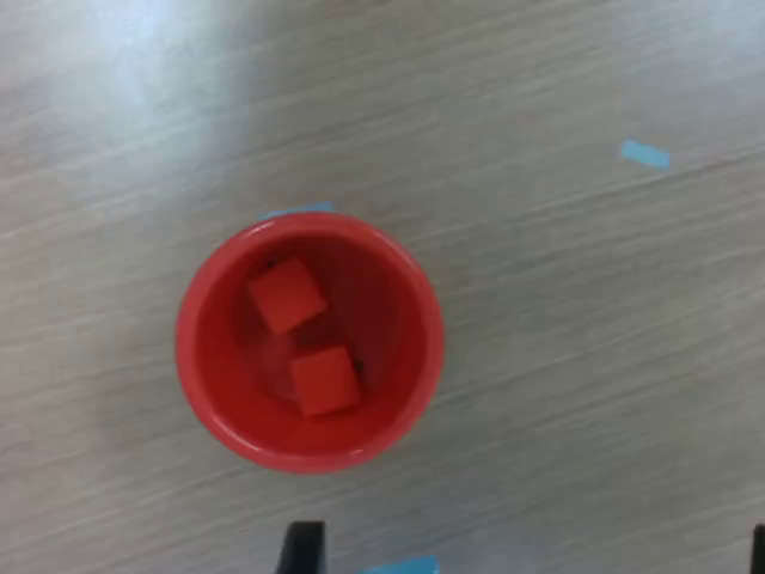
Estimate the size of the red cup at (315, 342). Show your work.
Real span ≈ 9.4 cm
Opposite edges: (176, 342), (442, 342)
Span in the image = 442 - 176 = 266 px
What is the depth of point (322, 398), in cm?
30.5
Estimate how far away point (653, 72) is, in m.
0.330
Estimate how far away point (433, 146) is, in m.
0.327
